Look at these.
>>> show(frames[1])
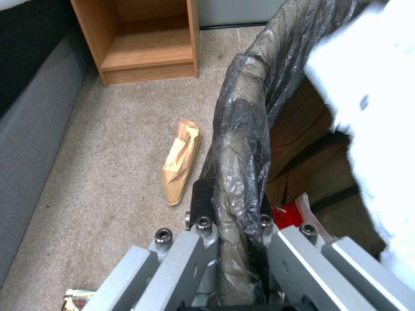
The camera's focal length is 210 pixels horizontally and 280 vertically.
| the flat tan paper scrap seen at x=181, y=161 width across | 72 mm. |
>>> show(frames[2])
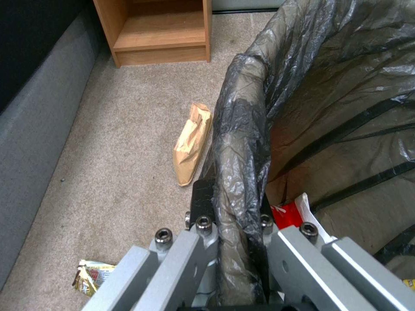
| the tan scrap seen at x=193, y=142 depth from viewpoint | 549 mm. |
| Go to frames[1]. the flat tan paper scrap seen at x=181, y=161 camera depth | 545 mm. |
